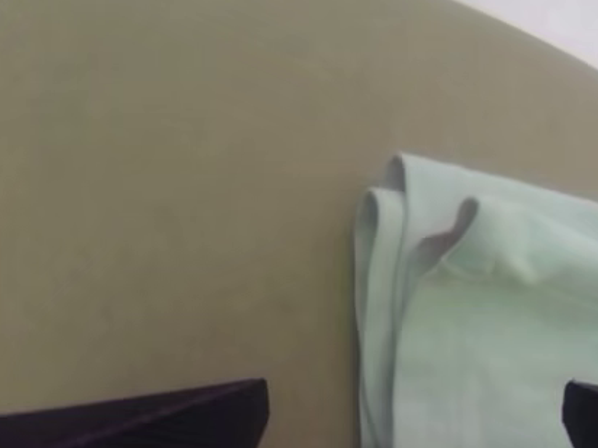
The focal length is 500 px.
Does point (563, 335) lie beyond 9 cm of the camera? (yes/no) yes
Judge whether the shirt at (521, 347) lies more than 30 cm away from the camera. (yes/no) no
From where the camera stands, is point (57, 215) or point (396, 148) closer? point (57, 215)
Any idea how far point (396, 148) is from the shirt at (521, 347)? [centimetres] 10 cm
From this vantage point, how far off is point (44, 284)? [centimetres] 16 cm
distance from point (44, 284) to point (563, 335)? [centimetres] 20 cm
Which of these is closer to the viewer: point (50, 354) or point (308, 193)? point (50, 354)
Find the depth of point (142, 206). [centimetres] 18 cm
